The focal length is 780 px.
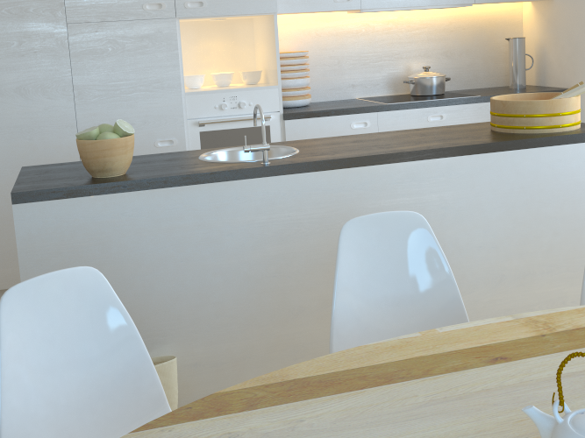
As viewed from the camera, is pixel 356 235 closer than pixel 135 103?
Yes

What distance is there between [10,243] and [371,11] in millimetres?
2707

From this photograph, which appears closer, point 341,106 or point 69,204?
point 69,204

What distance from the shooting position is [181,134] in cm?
449

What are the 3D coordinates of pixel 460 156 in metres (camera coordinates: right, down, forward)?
(0.65, -0.24, 3.00)

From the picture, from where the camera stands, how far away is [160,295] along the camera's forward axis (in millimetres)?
2792

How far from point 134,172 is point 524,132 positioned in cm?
160

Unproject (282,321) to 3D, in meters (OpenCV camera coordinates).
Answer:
(-0.04, 0.38, 2.94)

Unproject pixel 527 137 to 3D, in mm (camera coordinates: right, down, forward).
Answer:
(941, -325, 3090)

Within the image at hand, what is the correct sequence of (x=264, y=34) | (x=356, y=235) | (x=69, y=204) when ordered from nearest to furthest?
(x=356, y=235), (x=69, y=204), (x=264, y=34)

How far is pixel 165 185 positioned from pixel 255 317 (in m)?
0.60

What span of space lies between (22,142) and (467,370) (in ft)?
10.9

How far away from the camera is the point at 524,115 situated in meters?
3.20

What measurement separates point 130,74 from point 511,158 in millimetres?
2269

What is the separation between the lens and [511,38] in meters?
5.34

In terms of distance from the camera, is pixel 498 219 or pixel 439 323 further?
pixel 498 219

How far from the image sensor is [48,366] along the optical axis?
5.90 feet

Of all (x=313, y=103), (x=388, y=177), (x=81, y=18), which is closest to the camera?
(x=388, y=177)

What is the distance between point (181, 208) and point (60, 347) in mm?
991

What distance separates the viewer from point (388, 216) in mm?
2208

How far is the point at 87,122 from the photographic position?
433cm

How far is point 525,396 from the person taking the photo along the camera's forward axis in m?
1.47

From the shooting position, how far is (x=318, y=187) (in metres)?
2.87
